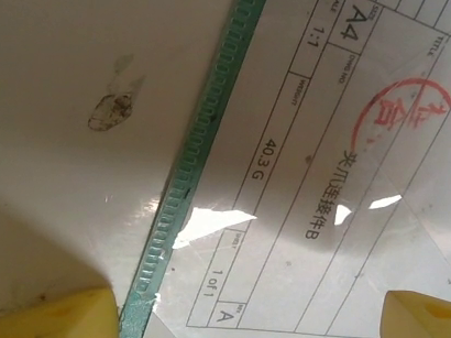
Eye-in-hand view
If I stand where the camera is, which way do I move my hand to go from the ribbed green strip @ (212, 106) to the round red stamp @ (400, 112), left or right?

right

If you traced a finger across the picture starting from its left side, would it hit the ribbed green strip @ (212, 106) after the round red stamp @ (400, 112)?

no

